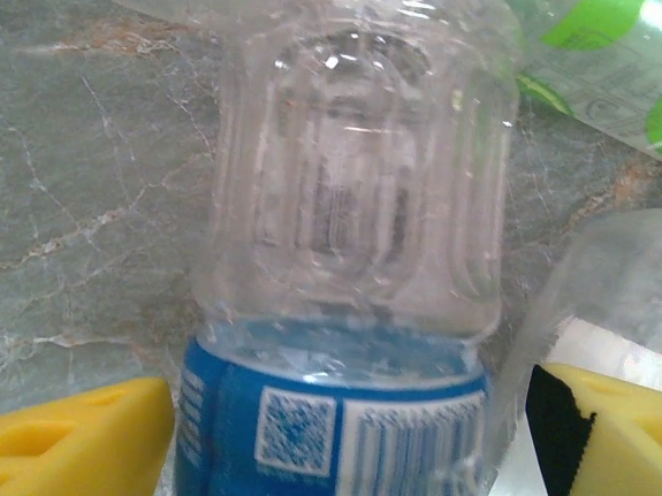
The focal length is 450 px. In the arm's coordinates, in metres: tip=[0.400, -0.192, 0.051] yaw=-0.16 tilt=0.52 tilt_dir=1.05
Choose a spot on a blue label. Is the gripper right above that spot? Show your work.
Blue label: at (260, 433)
Where the gripper would land: (349, 388)
Gap right in the image ≈ -0.017 m
Gap up in the image ≈ 0.000 m
Image right, in the arm's axes = (cos(yaw), sin(yaw)) = (cos(-0.16), sin(-0.16)) = (0.987, -0.159)
Image up, in the arm's axes = (-sin(yaw), cos(yaw)) = (0.159, 0.987)
Move = gap right · image right + gap up · image up = -0.017 · (0.987, -0.159) + 0.000 · (0.159, 0.987) = (-0.017, 0.003) m
New position = tip + move = (0.400, -0.192) + (-0.017, 0.003) = (0.383, -0.189) m
Length of the move = √((-0.017)² + 0.003²) = 0.017 m
Lined up (within 0.02 m)? 0.017 < 0.02, so yes
